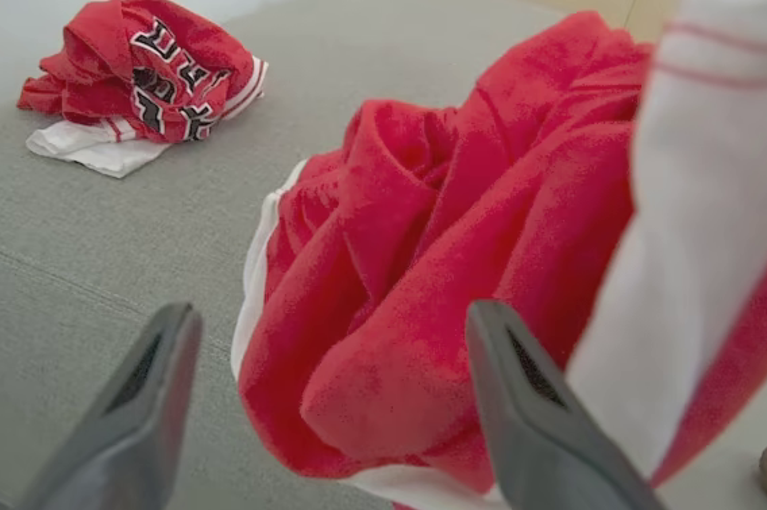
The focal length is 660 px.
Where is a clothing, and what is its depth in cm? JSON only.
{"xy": [151, 76], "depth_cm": 48.1}
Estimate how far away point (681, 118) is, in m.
0.099
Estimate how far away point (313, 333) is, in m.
0.175
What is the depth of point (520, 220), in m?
0.136
